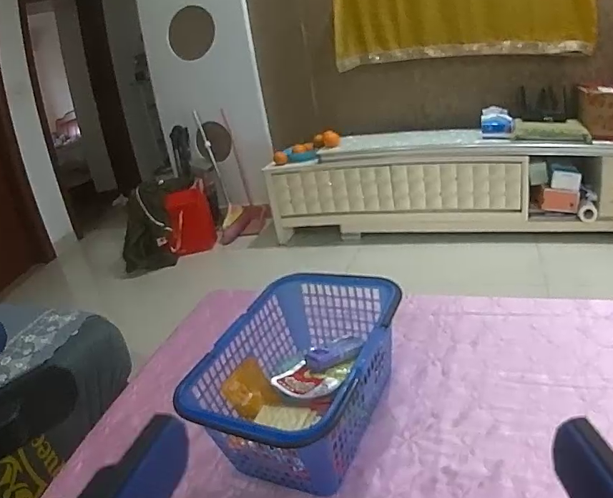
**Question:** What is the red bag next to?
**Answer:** A dark backpack

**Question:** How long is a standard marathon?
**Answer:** About 42.2 kilometres

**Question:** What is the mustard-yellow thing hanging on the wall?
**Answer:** It is a piece of cloth with a pale decorative trim along its bottom edge.

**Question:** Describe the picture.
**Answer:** A blue plastic basket holding packaged items sits on a pink-covered surface in a living room, with a long pale cabinet against the far wall.

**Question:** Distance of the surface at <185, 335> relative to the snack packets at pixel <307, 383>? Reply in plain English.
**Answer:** roughly 340 mm

